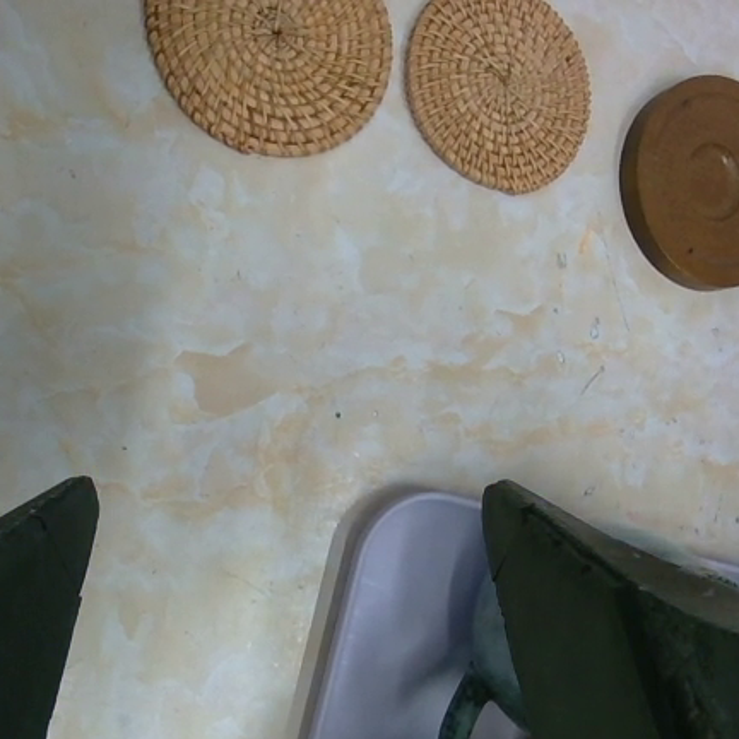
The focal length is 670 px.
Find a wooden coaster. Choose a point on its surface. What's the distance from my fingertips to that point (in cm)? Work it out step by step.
Where the fingertips would meet: pixel (290, 498), depth: about 14.9 cm
Wooden coaster: pixel (709, 170), depth: about 34.1 cm
Ahead = object depth - fingertip depth = 34.1 - 14.9 = 19.2 cm
Right of the fingertips: about 21.7 cm
Down from the fingertips: about -14.4 cm
Total distance = sqrt(ahead^2 + right^2 + down^2) = sqrt(19.2^2 + 21.7^2 + (-14.4)^2) = 32.4 cm
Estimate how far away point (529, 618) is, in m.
0.12
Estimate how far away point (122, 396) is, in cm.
26.3
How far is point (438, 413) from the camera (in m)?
0.30
